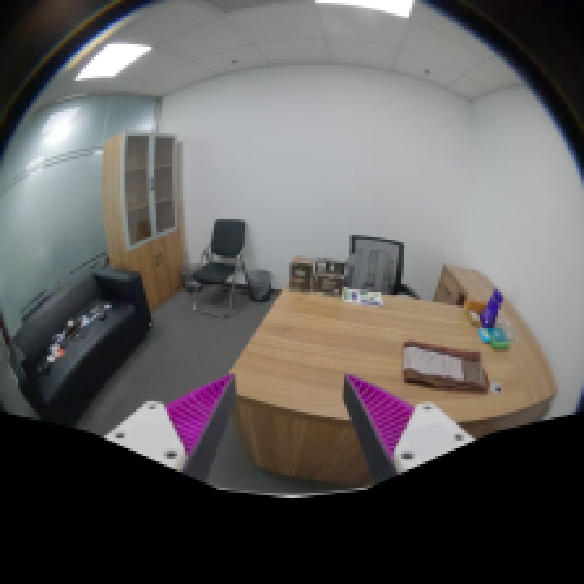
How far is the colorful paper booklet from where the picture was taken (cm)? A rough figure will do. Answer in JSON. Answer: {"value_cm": 107}
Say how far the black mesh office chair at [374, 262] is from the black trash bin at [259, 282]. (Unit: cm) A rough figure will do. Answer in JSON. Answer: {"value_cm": 123}
